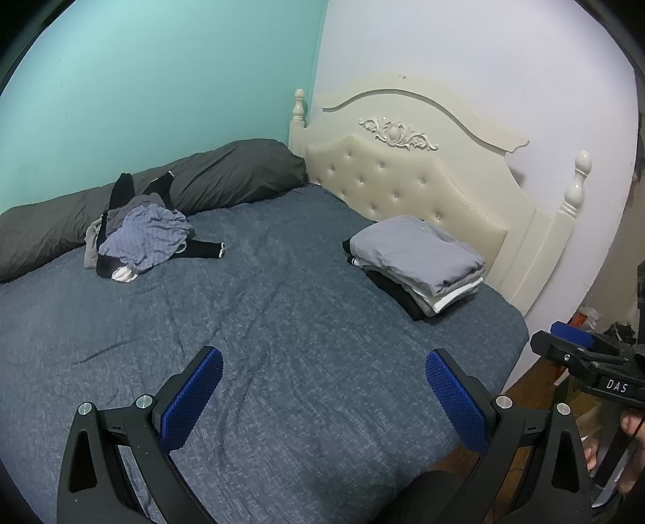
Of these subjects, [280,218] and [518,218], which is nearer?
[518,218]

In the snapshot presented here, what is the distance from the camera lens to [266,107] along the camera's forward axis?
3.884 ft

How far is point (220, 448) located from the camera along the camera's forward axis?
309 mm

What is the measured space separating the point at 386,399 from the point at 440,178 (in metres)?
0.720

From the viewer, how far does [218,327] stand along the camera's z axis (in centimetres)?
53.7

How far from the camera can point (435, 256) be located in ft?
1.936

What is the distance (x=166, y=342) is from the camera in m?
0.467

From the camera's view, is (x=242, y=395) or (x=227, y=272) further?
(x=227, y=272)

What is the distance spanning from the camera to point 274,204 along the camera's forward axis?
1.122 meters

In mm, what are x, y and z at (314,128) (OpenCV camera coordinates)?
(-43, -723, 1209)

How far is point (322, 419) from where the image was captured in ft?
1.235

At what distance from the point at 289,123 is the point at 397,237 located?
106.6 centimetres

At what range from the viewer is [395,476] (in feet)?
0.917

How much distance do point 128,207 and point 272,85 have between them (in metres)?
0.985

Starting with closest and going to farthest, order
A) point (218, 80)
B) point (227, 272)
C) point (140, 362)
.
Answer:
1. point (140, 362)
2. point (227, 272)
3. point (218, 80)

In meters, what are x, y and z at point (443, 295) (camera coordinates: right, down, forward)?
(0.283, 0.075, 0.530)

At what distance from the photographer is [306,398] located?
41.6 centimetres

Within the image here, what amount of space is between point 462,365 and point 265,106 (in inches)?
57.49

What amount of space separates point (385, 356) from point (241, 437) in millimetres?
342

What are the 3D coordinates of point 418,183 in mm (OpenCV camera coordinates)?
(353, -294, 842)

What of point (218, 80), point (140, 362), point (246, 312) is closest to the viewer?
point (140, 362)

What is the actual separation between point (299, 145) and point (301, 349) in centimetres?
121.3

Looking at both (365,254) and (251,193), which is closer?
(365,254)
